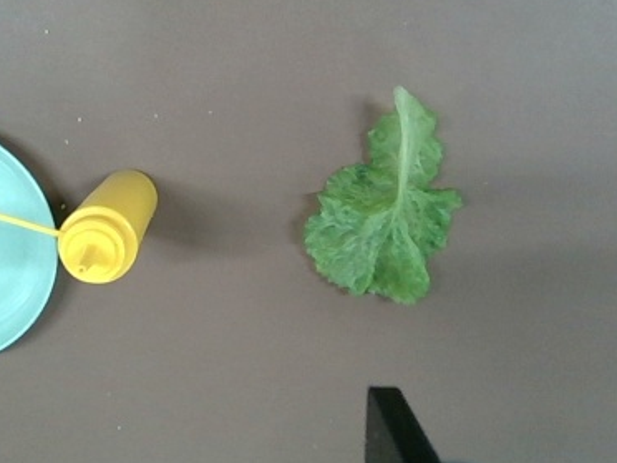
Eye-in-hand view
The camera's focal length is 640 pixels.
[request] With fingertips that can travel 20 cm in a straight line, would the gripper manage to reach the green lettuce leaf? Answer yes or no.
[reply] no
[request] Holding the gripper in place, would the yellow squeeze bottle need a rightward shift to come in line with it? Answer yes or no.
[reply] yes
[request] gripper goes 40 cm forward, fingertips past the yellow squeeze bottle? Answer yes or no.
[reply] yes
